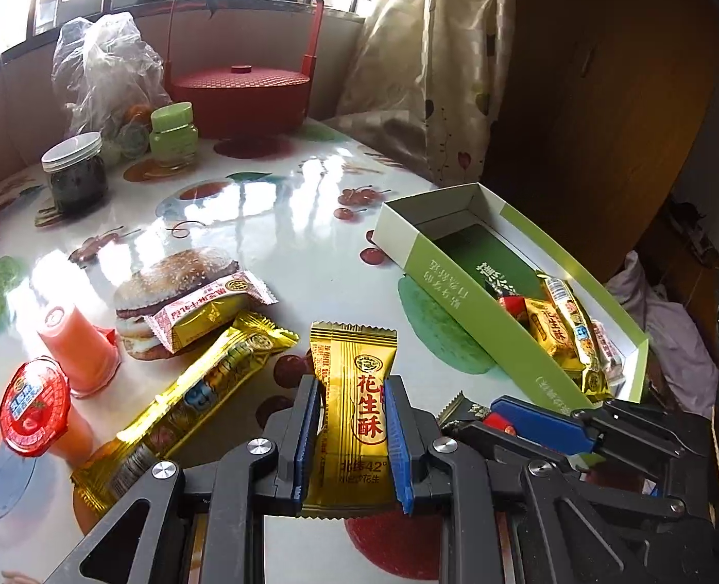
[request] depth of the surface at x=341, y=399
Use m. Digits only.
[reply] 0.11
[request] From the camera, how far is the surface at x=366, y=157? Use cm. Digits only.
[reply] 38
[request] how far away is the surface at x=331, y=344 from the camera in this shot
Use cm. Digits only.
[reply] 13
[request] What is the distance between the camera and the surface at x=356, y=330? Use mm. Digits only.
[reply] 139
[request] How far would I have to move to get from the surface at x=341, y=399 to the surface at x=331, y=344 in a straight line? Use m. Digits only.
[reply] 0.03
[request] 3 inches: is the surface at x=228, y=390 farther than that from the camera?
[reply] yes
